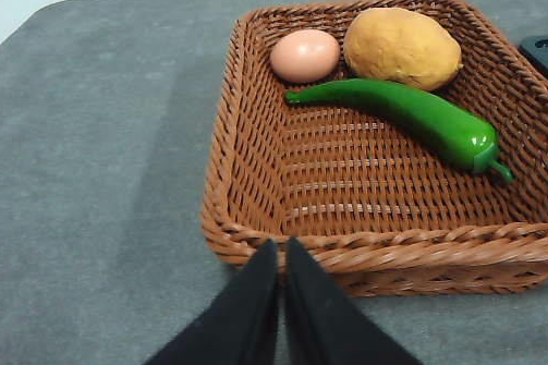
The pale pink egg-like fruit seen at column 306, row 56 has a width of 5.6 centimetres.
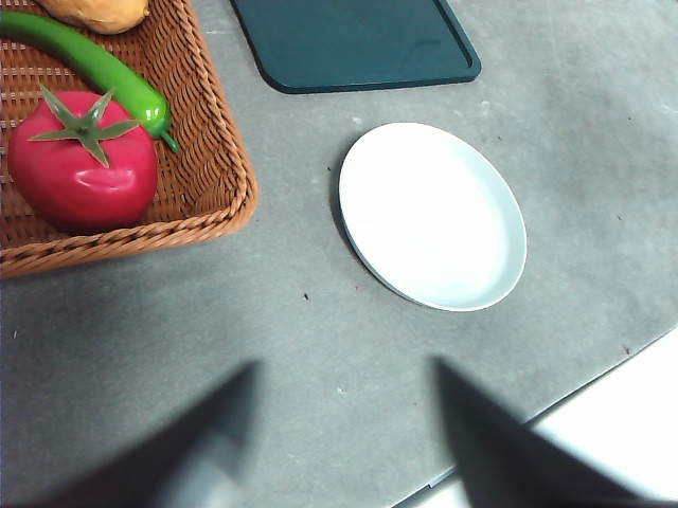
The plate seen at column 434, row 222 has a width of 18.7 centimetres.
